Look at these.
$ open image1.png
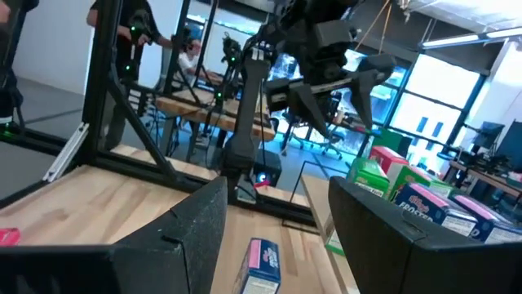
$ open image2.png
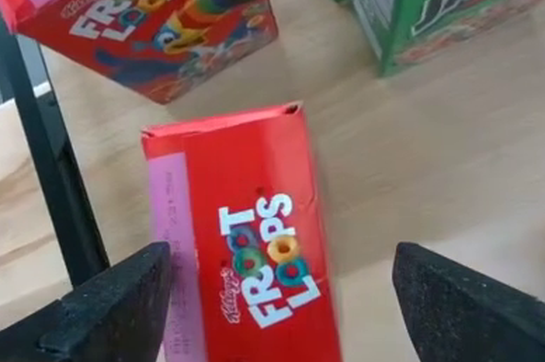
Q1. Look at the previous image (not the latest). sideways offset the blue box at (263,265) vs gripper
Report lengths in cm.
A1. Left 0.6 cm.

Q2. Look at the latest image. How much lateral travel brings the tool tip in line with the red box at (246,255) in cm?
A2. Left 0.9 cm.

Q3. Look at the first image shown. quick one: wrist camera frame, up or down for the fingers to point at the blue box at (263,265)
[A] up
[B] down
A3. [B]

